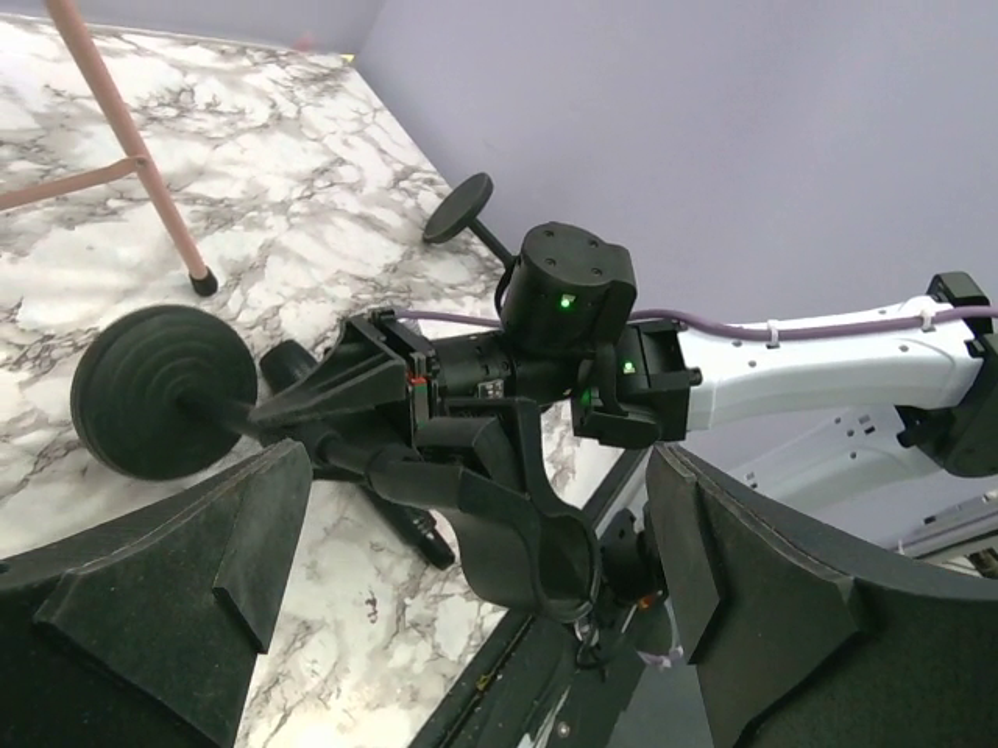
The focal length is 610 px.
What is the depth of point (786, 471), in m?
0.507
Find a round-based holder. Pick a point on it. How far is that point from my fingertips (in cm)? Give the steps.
Where the fingertips would meet: pixel (476, 459), depth ≈ 14.9 cm
Round-based holder: pixel (161, 354), depth ≈ 35.0 cm
Forward = object depth - fingertip depth = 35.0 - 14.9 = 20.1 cm
Right of the fingertips ≈ -19.1 cm
Down from the fingertips ≈ -3.4 cm
Total distance = sqrt(forward^2 + right^2 + down^2) = sqrt(20.1^2 + (-19.1)^2 + (-3.4)^2) = 27.9 cm
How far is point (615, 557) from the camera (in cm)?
64.9
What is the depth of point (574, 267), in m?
0.342
